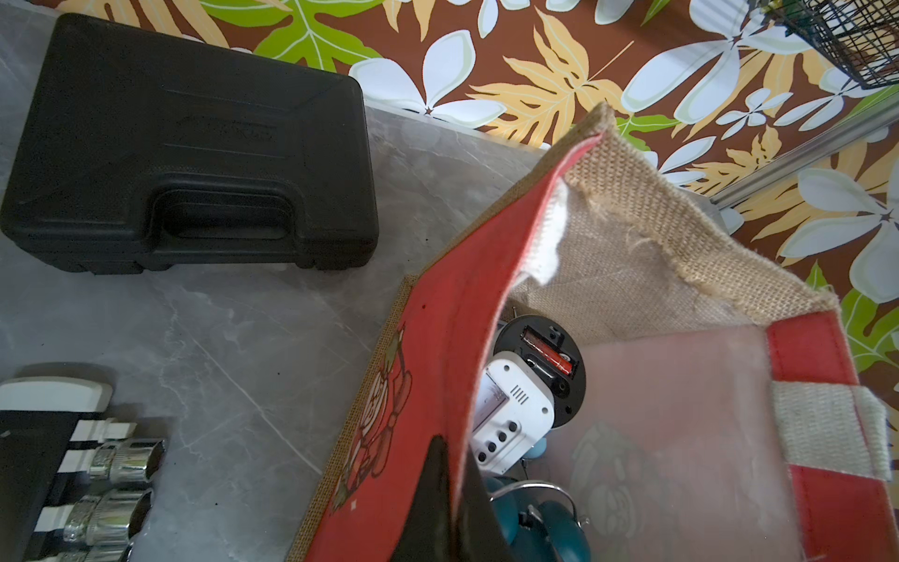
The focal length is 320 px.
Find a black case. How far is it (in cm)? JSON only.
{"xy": [195, 151], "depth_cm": 24.2}
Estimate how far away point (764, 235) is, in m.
0.683
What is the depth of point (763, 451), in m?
0.176
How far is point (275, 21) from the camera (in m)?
0.353
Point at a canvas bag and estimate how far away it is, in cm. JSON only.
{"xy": [763, 473], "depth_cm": 17.4}
